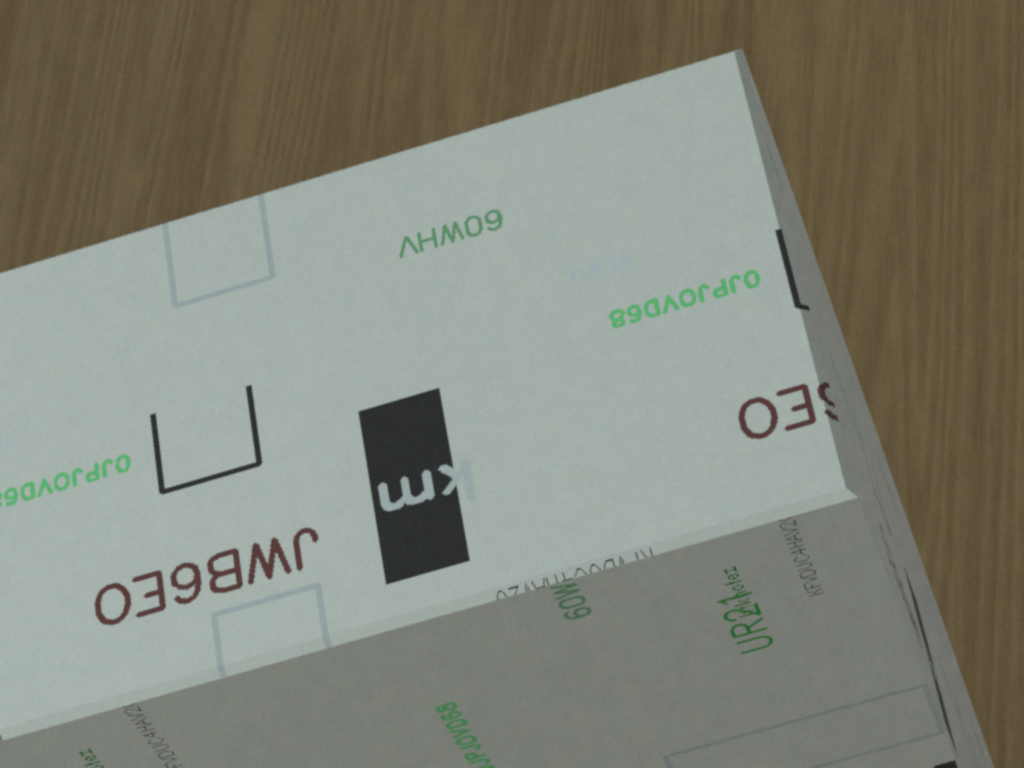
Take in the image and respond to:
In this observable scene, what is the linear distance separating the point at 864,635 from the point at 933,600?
0.094 m

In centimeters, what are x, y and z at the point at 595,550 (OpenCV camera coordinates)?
(0.7, 1.5, 31.4)

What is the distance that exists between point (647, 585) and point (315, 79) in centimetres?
45.1

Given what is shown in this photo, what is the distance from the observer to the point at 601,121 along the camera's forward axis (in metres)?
0.340

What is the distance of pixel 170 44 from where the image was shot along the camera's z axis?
77.4 cm

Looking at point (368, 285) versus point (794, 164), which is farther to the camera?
point (794, 164)

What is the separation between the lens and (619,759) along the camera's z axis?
1.120 ft

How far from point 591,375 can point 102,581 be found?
4.9 cm

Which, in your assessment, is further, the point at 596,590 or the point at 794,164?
the point at 794,164

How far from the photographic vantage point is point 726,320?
32.4 centimetres

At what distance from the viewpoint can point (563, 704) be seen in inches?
13.05

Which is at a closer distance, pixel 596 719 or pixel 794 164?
pixel 596 719

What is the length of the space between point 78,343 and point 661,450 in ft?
0.202

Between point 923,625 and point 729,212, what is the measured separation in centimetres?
6.3

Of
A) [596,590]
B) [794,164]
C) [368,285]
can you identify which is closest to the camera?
[596,590]

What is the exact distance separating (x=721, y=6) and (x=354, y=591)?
43.4cm

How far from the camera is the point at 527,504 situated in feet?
1.045

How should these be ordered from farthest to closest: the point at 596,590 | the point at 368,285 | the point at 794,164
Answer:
the point at 794,164 > the point at 368,285 > the point at 596,590

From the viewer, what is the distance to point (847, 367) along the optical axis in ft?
1.213

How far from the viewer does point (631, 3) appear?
745 millimetres

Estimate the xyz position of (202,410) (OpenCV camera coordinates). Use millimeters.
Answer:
(-29, 2, 334)

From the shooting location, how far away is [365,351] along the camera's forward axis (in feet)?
1.092

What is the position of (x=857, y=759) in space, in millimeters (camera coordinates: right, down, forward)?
(34, 37, 349)
